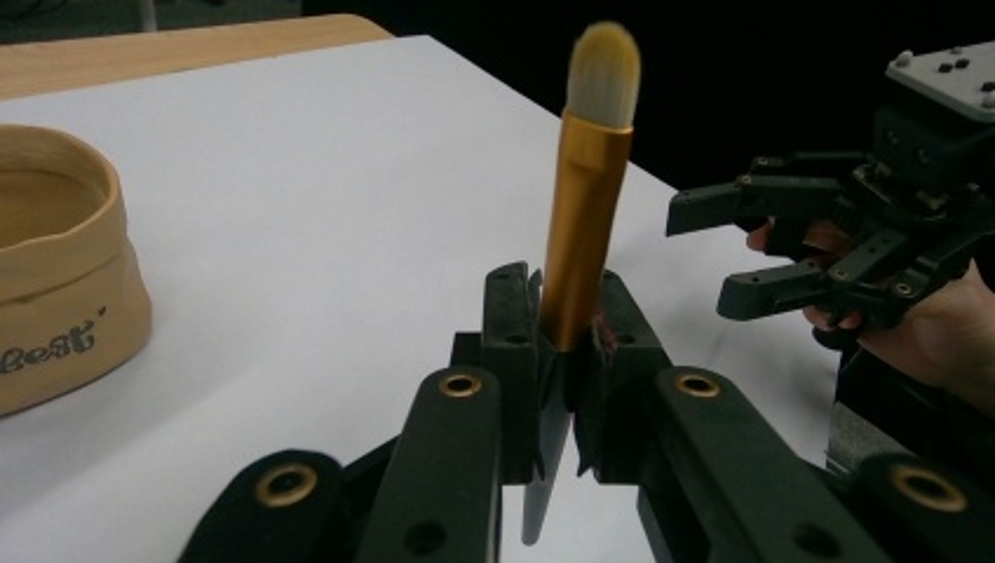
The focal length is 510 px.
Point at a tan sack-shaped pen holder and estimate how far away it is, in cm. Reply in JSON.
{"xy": [73, 299], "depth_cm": 17.0}
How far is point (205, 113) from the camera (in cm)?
34.2
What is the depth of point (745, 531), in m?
0.049
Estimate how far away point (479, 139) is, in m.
0.429
